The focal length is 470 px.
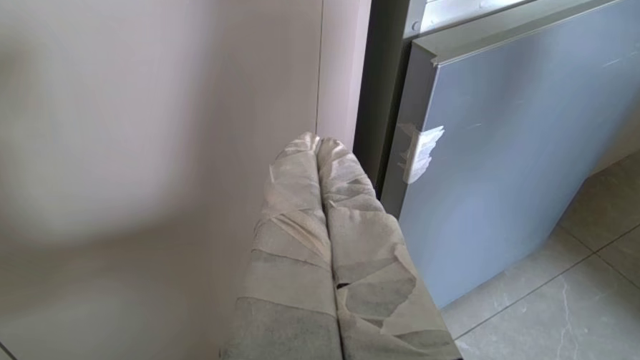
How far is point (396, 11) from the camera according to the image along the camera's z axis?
56.6 centimetres

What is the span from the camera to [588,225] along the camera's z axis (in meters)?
1.395

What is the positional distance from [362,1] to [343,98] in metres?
0.126

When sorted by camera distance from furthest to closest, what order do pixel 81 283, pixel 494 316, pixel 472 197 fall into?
pixel 494 316 > pixel 472 197 > pixel 81 283

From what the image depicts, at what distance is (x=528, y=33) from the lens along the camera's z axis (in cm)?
60.8

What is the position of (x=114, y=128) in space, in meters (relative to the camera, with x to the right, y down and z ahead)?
(-0.206, -0.052, 0.452)

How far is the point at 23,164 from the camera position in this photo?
16.56 inches

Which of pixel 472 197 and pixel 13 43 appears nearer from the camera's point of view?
pixel 13 43

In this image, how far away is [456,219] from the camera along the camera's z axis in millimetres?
851

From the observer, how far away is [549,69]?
692 millimetres

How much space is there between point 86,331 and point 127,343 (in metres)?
0.088

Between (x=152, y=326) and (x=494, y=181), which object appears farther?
(x=494, y=181)

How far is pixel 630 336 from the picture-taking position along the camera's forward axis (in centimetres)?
118.8

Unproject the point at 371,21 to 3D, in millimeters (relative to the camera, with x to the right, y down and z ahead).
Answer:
(60, -199, 596)

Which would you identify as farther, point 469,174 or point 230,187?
point 469,174

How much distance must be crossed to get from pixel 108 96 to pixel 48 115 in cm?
5.5

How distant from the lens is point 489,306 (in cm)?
120.6

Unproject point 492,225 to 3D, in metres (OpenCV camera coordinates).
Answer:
(0.332, 0.087, 0.974)

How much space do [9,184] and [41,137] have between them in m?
0.059

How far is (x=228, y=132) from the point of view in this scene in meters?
0.541

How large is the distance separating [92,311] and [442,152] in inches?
20.49

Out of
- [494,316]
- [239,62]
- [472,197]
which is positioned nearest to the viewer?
[239,62]

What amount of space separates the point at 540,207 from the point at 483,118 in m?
0.483
